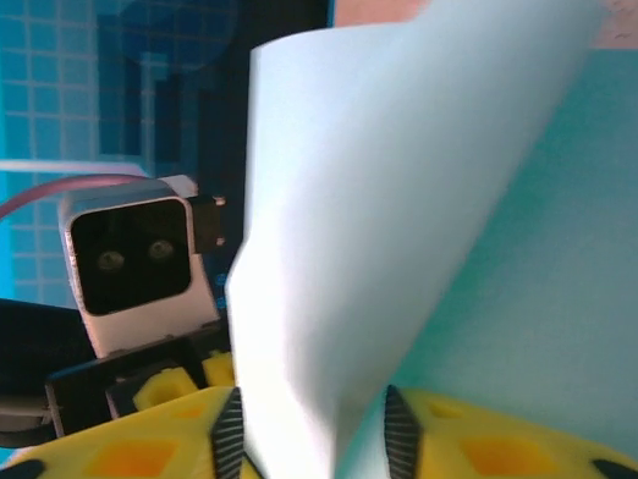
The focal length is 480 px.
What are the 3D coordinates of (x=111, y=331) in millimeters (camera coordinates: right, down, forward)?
(-78, 35, 179)

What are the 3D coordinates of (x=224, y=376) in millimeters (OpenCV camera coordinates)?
(-33, 47, 164)

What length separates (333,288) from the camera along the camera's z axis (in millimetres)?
90

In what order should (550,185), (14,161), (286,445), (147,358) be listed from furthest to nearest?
(14,161) > (147,358) > (286,445) > (550,185)

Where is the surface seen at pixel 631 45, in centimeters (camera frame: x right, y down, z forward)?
(15.0, -9.3, 23.0)

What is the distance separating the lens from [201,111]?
2.136 ft

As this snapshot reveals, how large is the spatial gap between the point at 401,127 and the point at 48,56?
641 millimetres

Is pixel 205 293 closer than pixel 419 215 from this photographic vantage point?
No

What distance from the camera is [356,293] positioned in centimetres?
8.9

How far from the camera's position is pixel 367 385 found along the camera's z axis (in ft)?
0.311

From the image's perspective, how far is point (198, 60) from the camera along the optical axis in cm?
63.6

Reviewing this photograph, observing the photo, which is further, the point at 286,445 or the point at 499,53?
the point at 286,445

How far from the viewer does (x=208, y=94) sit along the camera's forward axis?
25.57 inches

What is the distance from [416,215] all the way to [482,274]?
15 millimetres

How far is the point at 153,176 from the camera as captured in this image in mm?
648

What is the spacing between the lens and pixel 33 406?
21.9 cm

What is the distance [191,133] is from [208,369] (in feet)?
1.775

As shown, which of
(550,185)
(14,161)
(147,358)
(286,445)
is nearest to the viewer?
(550,185)

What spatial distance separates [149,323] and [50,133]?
523 mm

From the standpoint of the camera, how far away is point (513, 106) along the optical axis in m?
0.078

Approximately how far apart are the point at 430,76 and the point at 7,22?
0.660 m
